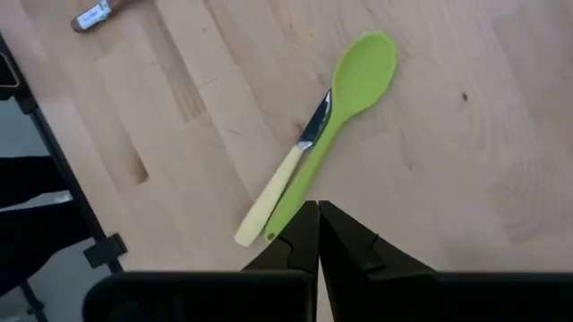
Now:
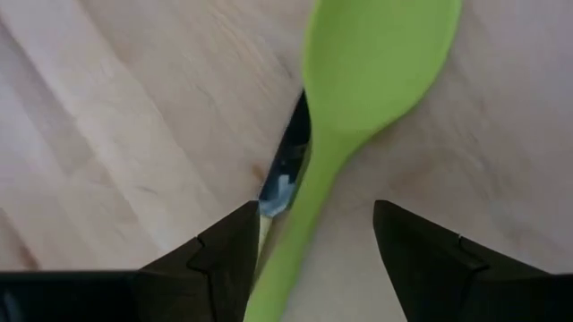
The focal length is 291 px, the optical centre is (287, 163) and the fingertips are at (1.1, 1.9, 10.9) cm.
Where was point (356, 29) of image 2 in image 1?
[356, 68]
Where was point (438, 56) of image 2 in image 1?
[385, 85]
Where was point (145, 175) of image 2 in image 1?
[235, 124]
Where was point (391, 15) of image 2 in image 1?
[370, 65]
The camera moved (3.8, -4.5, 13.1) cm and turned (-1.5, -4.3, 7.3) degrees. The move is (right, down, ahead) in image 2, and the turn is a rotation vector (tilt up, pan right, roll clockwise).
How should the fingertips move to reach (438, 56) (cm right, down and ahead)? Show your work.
In image 1: (385, 85)
Lens distortion: small
Corrected for the turn = (385, 85) rotated by (1.5, 4.3, -7.3) degrees = (399, 61)
Disparity in x = 399 - 438 = -39 px
Pixels from centre = 399 - 287 = 112 px
Depth = (focal length * move right - pixels from centre * move ahead) / disparity = (291 * 3.8 - 112 * 13.1) / (-39) = (1105.8 - 1467.2) / (-39) = -361.4 / (-39) = 9.3 cm
Right of the camera = (x - centre x) * depth / focal length = (438 - 287) * 9.3 / 291 = 4.8 cm
Down from the camera = (y - centre y) * depth / focal length = (56 - 163) * 9.3 / 291 = -3.4 cm
Offset = (right, down, depth) - fingertips = (4.8, -3.4, 9.3) - (1.1, 1.9, 10.9) = (3.7, -5.3, -1.6) cm
If I closed now, would that point be between the fingertips? no
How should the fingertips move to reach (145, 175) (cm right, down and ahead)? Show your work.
In image 1: (235, 124)
Lens distortion: small
Corrected for the turn = (235, 124) rotated by (1.5, 4.3, -7.3) degrees = (252, 122)
Disparity in x = 252 - 145 = 107 px
Pixels from centre = 252 - 287 = -35 px
Depth = (focal length * move right - pixels from centre * move ahead) / disparity = (291 * 3.8 - (-35) * 13.1) / 107 = (1105.8 - (-458.5)) / 107 = 1564.3 / 107 = 14.6 cm
Right of the camera = (x - centre x) * depth / focal length = (145 - 287) * 14.6 / 291 = -7.1 cm
Down from the camera = (y - centre y) * depth / focal length = (175 - 163) * 14.6 / 291 = 0.6 cm
Offset = (right, down, depth) - fingertips = (-7.1, 0.6, 14.6) - (1.1, 1.9, 10.9) = (-8.2, -1.3, 3.7) cm
If I closed now, would that point be between the fingertips? no
